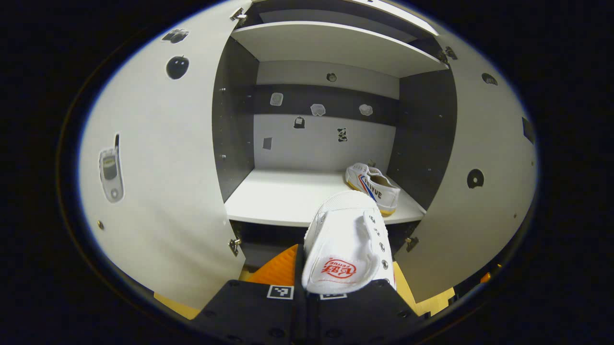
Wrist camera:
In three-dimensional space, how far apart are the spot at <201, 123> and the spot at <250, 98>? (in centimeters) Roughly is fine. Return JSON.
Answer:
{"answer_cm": 27}
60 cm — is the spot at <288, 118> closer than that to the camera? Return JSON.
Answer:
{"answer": true}
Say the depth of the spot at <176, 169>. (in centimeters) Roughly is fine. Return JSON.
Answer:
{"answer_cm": 13}
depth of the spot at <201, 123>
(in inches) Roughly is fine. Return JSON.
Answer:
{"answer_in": 7}
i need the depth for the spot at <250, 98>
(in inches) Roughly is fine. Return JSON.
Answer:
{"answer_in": 15}
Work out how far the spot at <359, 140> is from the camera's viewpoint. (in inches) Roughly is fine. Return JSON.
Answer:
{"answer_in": 19}
